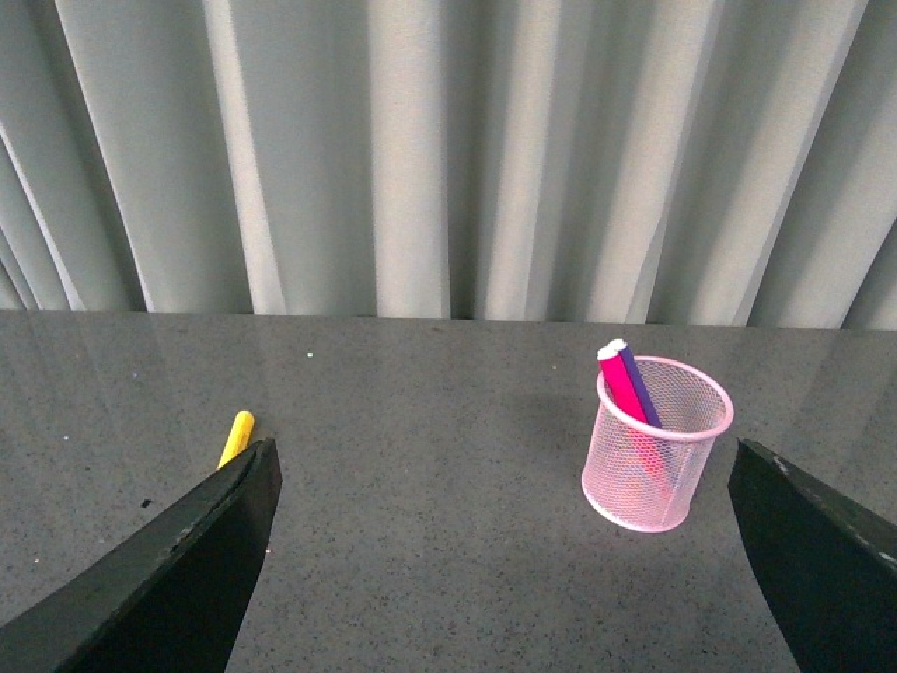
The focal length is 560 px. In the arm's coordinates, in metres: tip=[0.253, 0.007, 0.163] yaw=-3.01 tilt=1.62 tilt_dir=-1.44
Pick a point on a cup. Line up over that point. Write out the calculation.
Cup: pixel (658, 443)
Going straight down, the gripper lands: below the picture
Offset right in the picture ≈ 0.128 m
Offset up in the picture ≈ 0.205 m
Picture right, in the arm's axes = (cos(yaw), sin(yaw)) = (cos(-3.01), sin(-3.01)) = (-0.991, -0.131)
Picture up, in the arm's axes = (-sin(yaw), cos(yaw)) = (0.131, -0.991)
Move = offset right × picture right + offset up × picture up = 0.128 × (-0.991, -0.131) + 0.205 × (0.131, -0.991) = (-0.100, -0.220) m
Goal = tip + move = (0.253, 0.007) + (-0.100, -0.220) = (0.153, -0.213) m
Length of the move = √((-0.100)² + (-0.220)²) = 0.242 m
Lined up before moving (within 0.02 m)? 0.242 ≥ 0.02, so no
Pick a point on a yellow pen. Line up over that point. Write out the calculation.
Yellow pen: pixel (236, 439)
Going straight down, the gripper lands: below the picture
Offset right in the picture ≈ -0.175 m
Offset up in the picture ≈ 0.291 m
Picture right, in the arm's axes = (cos(yaw), sin(yaw)) = (cos(-3.01), sin(-3.01)) = (-0.991, -0.131)
Picture up, in the arm's axes = (-sin(yaw), cos(yaw)) = (0.131, -0.991)
Move = offset right × picture right + offset up × picture up = -0.175 × (-0.991, -0.131) + 0.291 × (0.131, -0.991) = (0.212, -0.265) m
Goal = tip + move = (0.253, 0.007) + (0.212, -0.265) = (0.465, -0.258) m
Length of the move = √(0.212² + (-0.265)²) = 0.339 m
Lined up before moving (within 0.02 m)? 0.339 ≥ 0.02, so no
